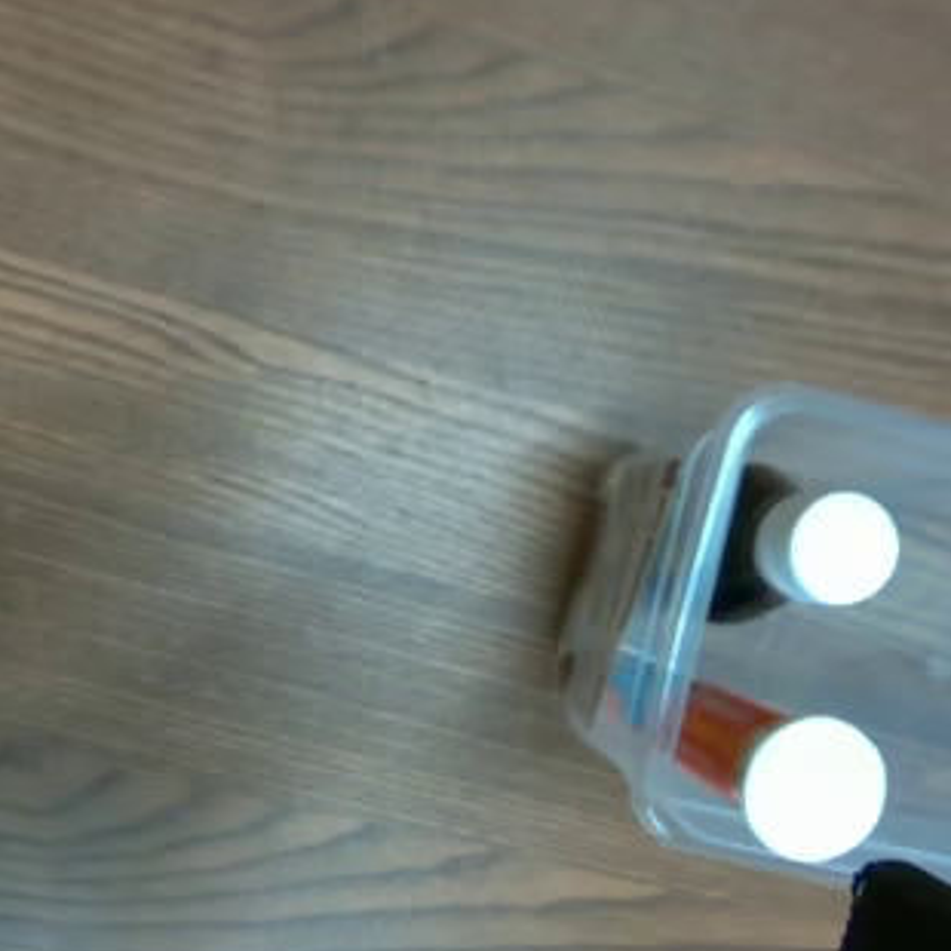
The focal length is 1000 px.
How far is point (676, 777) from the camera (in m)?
0.274
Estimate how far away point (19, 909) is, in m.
0.342
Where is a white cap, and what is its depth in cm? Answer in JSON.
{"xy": [814, 774], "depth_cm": 23.3}
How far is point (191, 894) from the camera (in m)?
0.350
